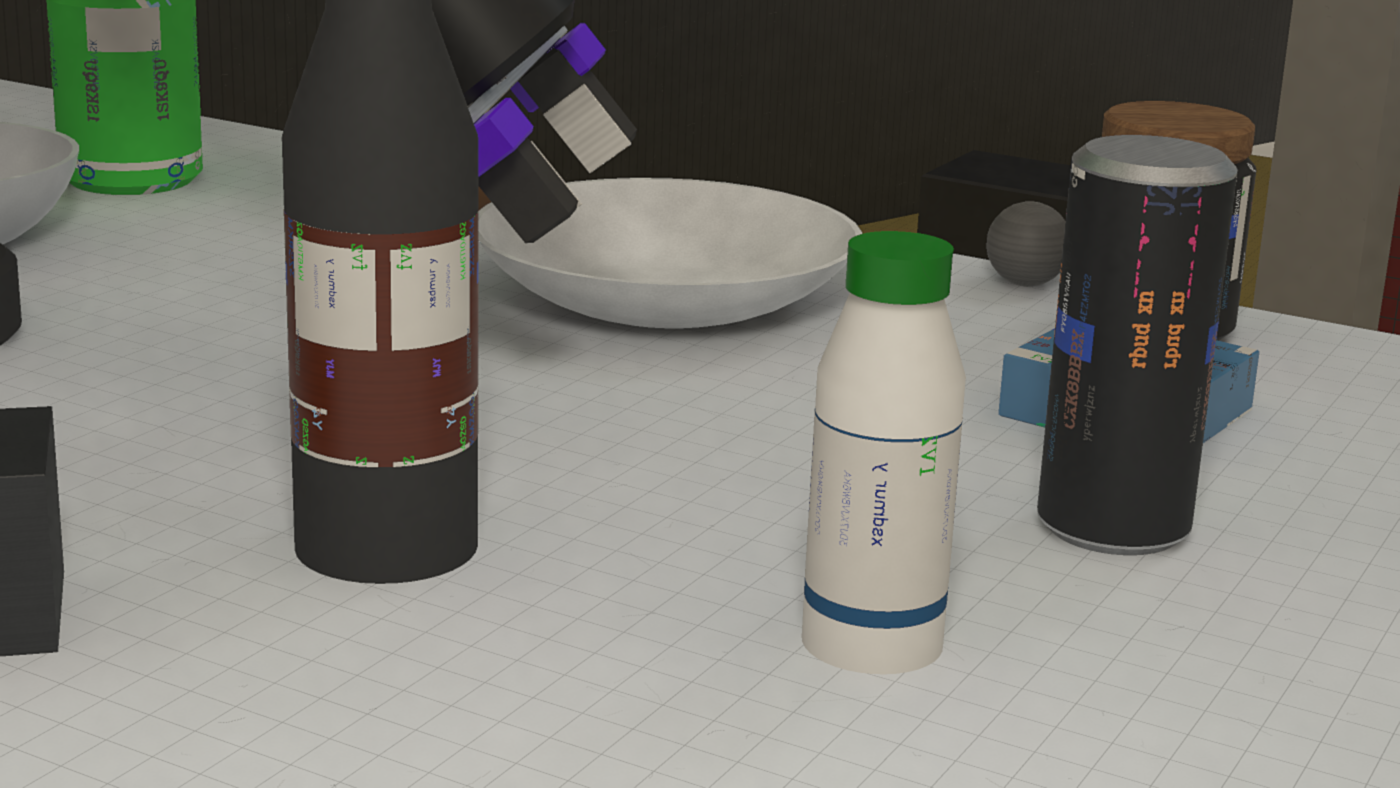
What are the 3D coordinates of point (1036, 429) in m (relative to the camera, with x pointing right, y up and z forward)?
(0.131, -0.014, 0.827)

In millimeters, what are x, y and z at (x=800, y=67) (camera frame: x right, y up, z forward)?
(204, 664, 4323)

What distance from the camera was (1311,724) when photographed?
2.002 feet

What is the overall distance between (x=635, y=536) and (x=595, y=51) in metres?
0.210

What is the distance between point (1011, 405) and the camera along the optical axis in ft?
2.737

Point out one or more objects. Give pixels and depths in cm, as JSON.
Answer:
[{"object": "can", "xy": [1134, 341], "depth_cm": 68.7}, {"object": "ball", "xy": [1027, 243], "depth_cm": 98.3}]

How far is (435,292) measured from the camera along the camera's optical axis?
649 mm

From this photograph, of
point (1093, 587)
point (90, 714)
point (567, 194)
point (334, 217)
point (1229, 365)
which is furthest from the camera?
point (1229, 365)

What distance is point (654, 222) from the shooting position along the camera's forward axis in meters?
1.024

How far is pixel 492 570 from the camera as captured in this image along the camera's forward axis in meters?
0.687

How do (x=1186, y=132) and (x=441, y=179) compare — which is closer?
(x=441, y=179)

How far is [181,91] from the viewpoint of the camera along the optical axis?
43.09 inches

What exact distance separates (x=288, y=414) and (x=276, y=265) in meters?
0.198

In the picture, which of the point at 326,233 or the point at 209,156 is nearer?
the point at 326,233

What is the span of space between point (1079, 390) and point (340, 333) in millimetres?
242

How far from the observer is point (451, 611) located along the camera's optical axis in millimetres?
658

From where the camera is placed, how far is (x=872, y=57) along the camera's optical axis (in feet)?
14.592

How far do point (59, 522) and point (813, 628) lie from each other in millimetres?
236
